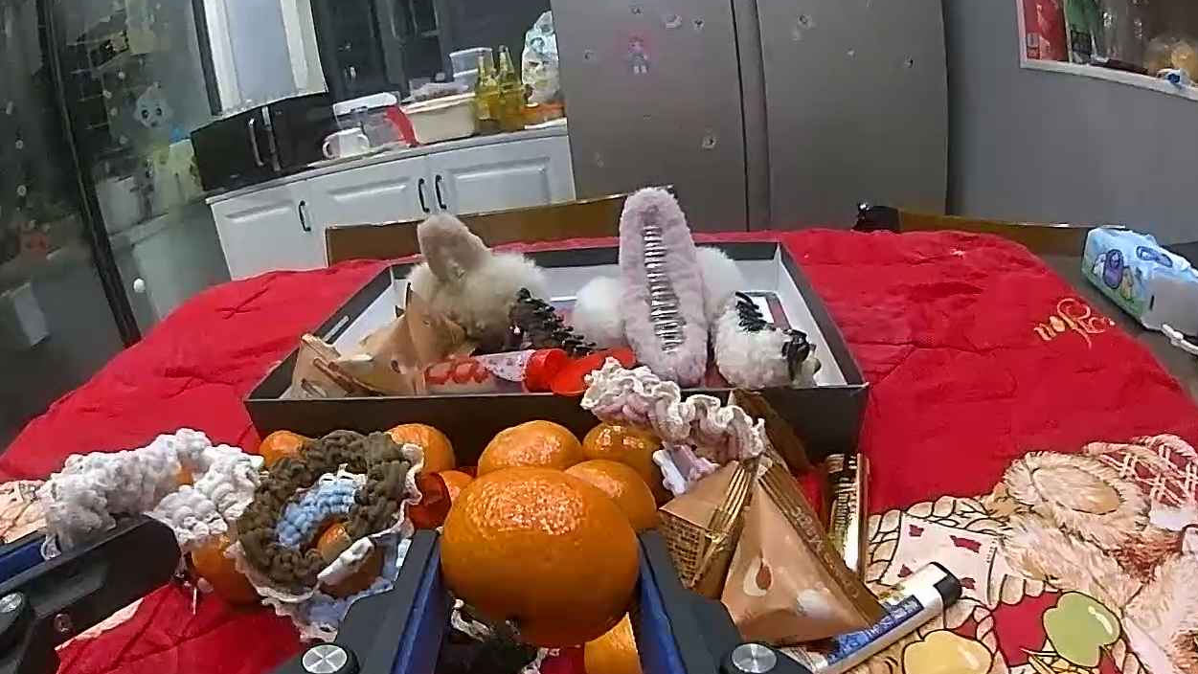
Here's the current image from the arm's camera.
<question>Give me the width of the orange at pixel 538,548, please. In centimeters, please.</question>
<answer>About 3.7 cm across.</answer>
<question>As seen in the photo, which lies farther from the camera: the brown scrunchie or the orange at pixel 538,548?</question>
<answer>That would be the brown scrunchie.</answer>
